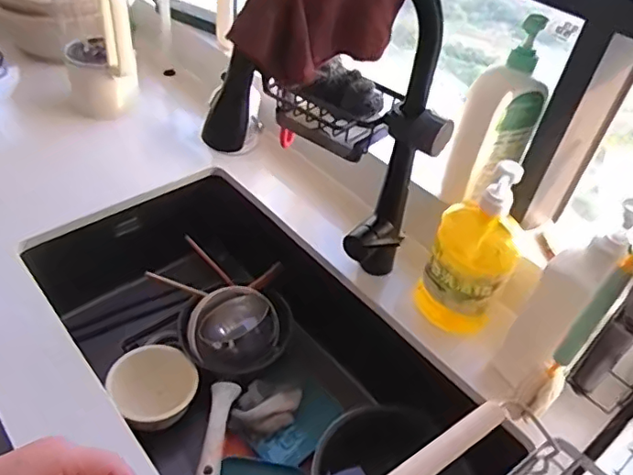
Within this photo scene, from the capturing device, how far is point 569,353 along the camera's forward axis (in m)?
0.57

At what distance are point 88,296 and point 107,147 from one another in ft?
0.96

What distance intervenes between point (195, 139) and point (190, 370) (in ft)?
1.62

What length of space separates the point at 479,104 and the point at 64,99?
76.5 centimetres

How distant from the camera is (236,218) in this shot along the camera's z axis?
1.05m

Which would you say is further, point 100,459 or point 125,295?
point 125,295

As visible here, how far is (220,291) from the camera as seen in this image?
882mm

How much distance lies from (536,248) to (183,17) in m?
0.92

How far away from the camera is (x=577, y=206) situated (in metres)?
0.80

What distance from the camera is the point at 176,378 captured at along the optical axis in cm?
80.6

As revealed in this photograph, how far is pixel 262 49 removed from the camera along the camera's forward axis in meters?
0.54

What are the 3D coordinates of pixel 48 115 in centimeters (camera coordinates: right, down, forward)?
(-52.3, -23.8, 104.2)

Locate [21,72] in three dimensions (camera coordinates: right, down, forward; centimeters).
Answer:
(-67.7, -37.7, 122.5)

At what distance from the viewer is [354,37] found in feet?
1.83

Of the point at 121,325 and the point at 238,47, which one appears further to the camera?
the point at 121,325

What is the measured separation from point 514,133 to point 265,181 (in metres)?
0.55

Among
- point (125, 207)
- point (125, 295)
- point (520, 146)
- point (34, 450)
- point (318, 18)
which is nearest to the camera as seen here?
point (34, 450)

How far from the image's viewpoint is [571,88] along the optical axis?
2.081ft

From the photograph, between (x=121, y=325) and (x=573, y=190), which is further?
(x=121, y=325)

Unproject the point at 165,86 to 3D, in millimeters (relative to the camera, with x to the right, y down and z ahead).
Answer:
(-347, -345, 1236)

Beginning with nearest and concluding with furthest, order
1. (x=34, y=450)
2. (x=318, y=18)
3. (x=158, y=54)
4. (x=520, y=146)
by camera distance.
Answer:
(x=34, y=450)
(x=318, y=18)
(x=520, y=146)
(x=158, y=54)

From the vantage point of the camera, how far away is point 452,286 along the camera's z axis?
0.71 meters

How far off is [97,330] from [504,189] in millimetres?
704
